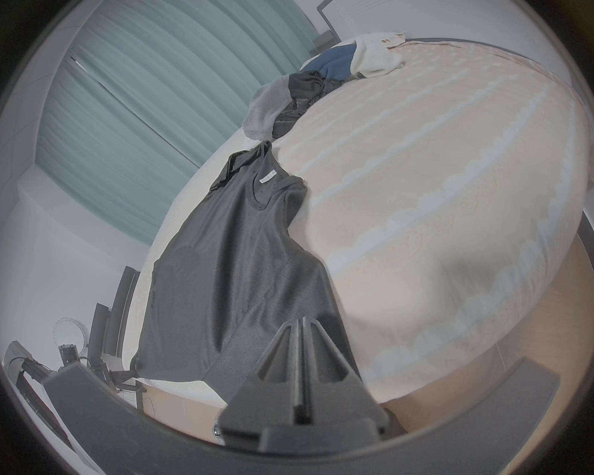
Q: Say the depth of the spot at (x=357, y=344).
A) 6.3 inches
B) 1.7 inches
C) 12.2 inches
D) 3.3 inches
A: D
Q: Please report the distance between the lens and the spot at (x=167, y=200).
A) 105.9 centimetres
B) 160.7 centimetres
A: B
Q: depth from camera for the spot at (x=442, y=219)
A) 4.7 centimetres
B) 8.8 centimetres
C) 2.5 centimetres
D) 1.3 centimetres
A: B
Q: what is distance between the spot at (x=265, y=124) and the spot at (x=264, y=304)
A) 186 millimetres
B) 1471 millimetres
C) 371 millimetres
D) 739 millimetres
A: C
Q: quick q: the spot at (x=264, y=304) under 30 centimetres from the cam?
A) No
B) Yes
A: B
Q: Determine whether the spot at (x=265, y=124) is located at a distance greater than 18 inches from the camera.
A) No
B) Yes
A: A
